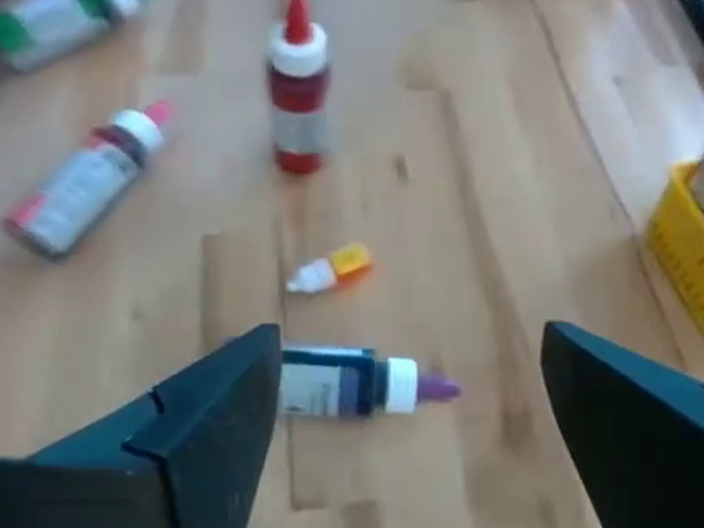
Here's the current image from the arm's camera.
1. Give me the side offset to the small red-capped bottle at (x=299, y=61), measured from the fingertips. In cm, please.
It comes to 4.8 centimetres to the left.
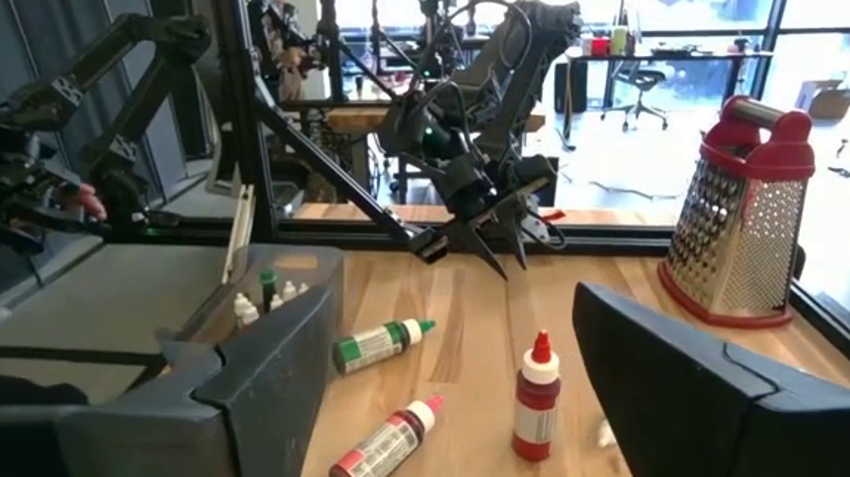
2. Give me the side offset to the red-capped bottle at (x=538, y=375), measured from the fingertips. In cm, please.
It comes to 8.0 centimetres to the right.
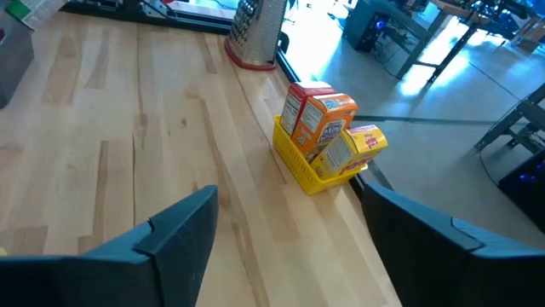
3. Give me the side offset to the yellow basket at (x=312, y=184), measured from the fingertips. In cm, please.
It comes to 5.6 centimetres to the right.
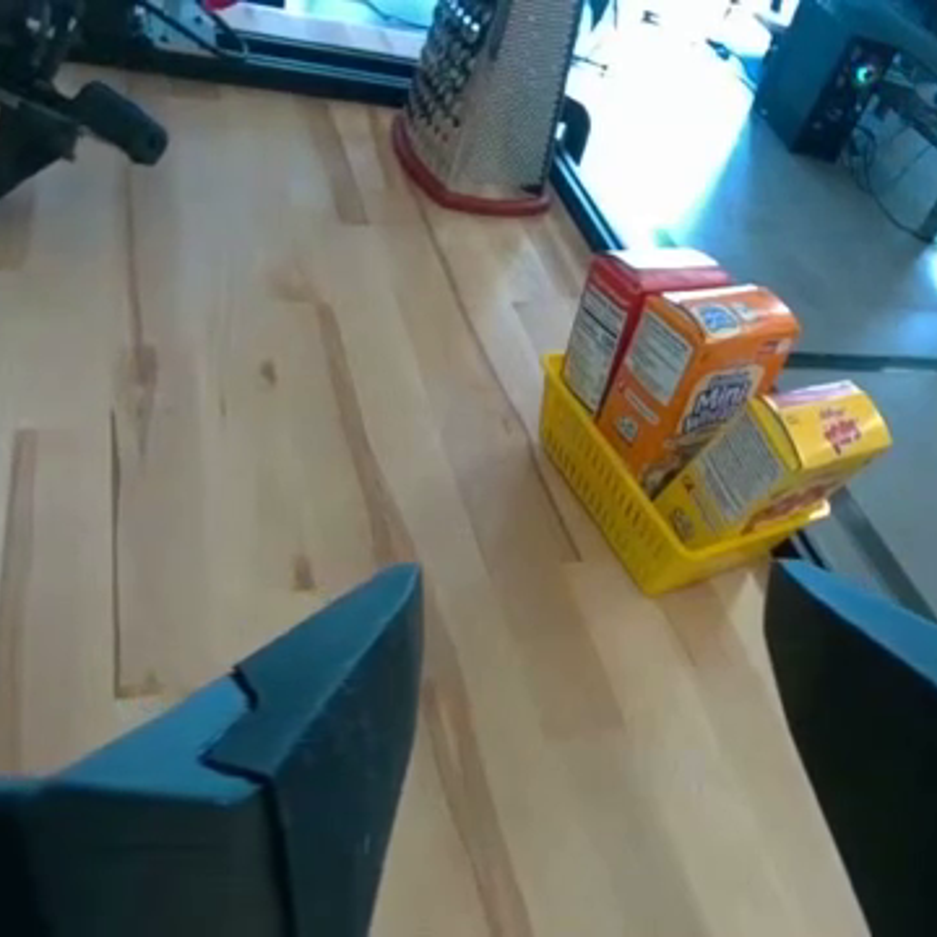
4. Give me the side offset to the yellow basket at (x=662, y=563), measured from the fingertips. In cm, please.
It comes to 5.6 centimetres to the right.
